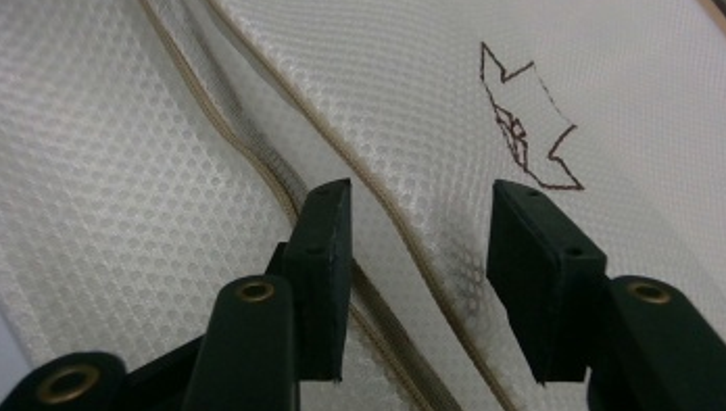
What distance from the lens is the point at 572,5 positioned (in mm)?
234

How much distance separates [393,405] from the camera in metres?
0.117

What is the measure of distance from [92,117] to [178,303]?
5.6cm

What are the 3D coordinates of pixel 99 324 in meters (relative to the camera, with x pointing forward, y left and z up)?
(0.103, 0.058, -0.026)

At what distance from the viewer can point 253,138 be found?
0.415ft

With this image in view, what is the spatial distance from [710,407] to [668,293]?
2.3 centimetres

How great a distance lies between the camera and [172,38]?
0.422 ft

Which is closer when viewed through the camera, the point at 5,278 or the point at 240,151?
the point at 5,278

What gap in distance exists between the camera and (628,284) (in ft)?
0.224

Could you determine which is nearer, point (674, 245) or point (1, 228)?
point (1, 228)

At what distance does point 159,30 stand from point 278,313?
103 millimetres

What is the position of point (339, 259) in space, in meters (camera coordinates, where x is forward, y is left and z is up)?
(0.080, 0.004, -0.009)

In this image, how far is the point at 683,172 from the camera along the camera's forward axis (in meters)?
0.217

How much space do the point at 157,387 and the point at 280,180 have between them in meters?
0.070

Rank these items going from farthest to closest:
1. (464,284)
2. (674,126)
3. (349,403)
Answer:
1. (674,126)
2. (349,403)
3. (464,284)

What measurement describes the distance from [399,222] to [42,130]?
0.093 metres

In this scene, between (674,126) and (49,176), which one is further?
(674,126)

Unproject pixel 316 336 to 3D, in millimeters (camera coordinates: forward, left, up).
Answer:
(74, 7, -21)

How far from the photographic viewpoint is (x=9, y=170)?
0.366 ft

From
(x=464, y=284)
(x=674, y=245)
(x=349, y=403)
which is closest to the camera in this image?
(x=464, y=284)

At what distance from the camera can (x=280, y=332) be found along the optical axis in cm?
6.0

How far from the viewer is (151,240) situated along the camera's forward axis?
116 mm

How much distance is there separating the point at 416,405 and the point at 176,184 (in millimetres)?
85
